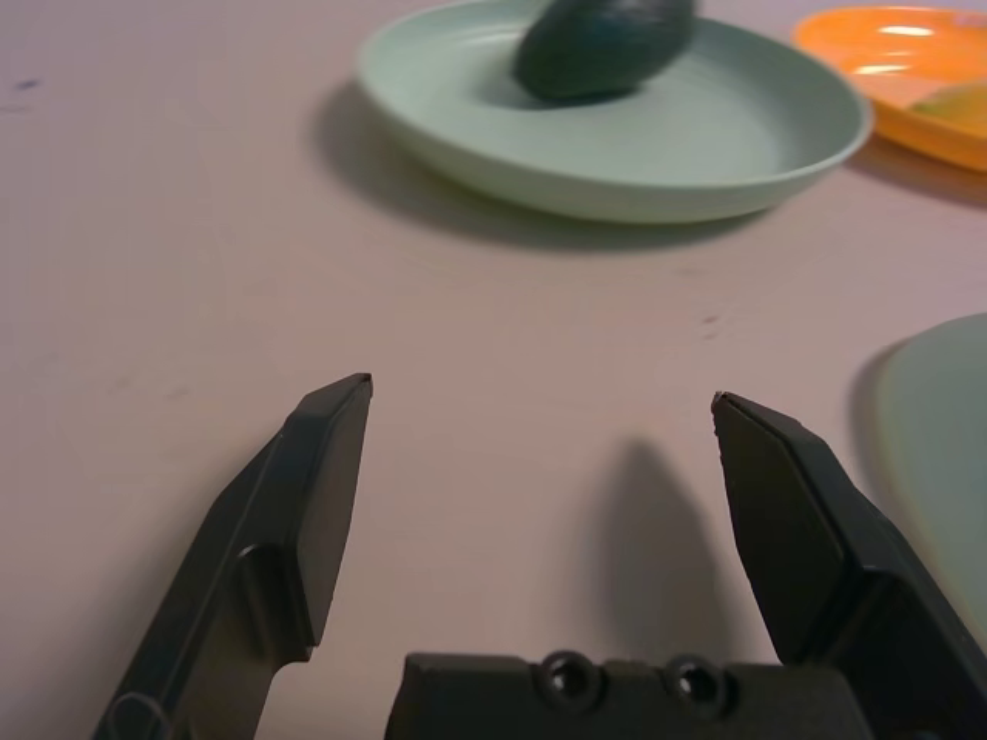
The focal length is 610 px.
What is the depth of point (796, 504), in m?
0.092
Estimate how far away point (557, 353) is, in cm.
17.3
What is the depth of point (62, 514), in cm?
13.4
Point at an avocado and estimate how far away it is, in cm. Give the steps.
Position in the image: (591, 47)
Opposite edges: (518, 50), (683, 50)
Size in pixels = 683 - 518 = 165 px
Physical size: about 7.1 cm
Depth = focal length * physical size / size in pixels = 610 * 7.1 / 165 = 26.2 cm
